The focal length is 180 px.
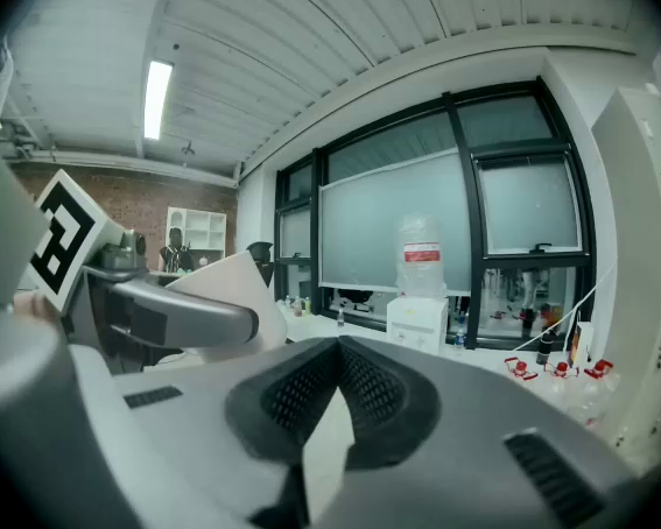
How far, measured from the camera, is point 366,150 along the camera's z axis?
1.71 meters

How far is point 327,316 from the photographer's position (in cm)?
207.7

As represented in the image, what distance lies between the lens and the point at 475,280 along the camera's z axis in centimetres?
105.3

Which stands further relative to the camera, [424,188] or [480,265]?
[424,188]

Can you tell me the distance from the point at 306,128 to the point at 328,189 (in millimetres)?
800

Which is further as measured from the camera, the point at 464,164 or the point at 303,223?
the point at 303,223

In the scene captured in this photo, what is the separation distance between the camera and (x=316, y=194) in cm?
207.7

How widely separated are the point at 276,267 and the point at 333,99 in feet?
7.72

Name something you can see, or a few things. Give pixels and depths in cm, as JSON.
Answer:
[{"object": "dispenser", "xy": [417, 317], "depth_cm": 83.3}]

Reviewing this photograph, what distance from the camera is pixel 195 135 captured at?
1.76 meters

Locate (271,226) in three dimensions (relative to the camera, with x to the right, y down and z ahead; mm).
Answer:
(-932, -585, 2641)

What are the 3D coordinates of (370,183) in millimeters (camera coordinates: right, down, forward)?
(404, -824, 1659)

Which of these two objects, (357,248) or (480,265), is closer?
(480,265)

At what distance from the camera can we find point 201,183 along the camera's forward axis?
265.2 cm

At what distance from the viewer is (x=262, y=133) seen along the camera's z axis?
2018 millimetres

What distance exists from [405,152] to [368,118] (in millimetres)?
563

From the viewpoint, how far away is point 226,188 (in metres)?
3.02

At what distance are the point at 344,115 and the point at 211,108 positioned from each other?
1571 mm
